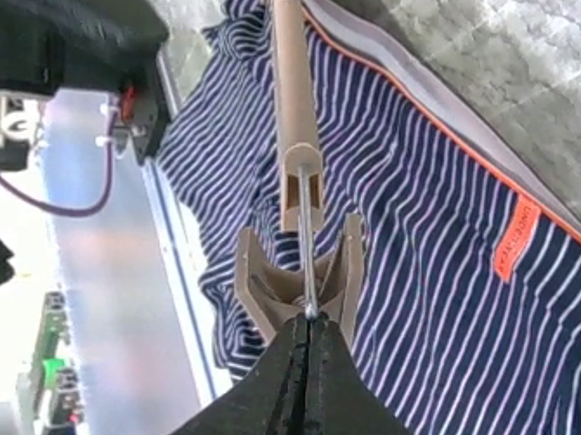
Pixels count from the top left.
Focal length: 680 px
**Question:** Is the target, the striped underwear, left or right of where the fingers are?
**Answer:** right

**Question:** What distance along the pointing axis separates the jaws from the striped underwear? In cm, please. Leave out the unit.
**Answer:** 5.5

